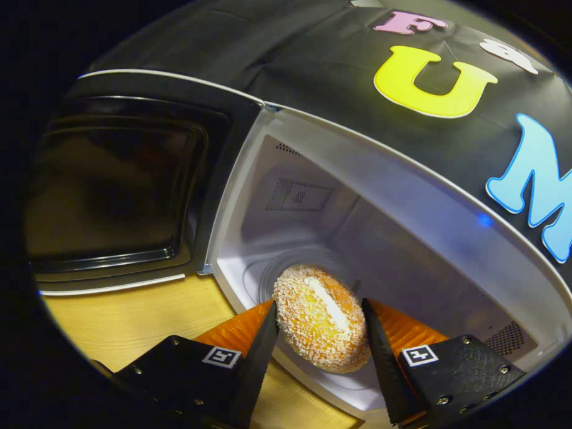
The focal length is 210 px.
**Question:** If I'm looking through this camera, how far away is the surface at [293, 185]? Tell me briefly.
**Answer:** About 241 mm.

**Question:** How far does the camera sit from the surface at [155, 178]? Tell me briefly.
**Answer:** The surface at [155, 178] sits about 140 mm away.

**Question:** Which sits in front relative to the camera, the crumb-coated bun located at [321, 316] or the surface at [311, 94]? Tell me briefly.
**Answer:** Closer: the crumb-coated bun located at [321, 316]

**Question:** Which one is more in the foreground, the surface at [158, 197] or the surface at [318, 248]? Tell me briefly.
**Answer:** Closer: the surface at [158, 197]

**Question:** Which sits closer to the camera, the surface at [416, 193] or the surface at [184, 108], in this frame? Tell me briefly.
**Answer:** The surface at [416, 193] is in front.

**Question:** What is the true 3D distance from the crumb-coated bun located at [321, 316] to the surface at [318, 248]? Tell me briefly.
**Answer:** It's about 207 mm.

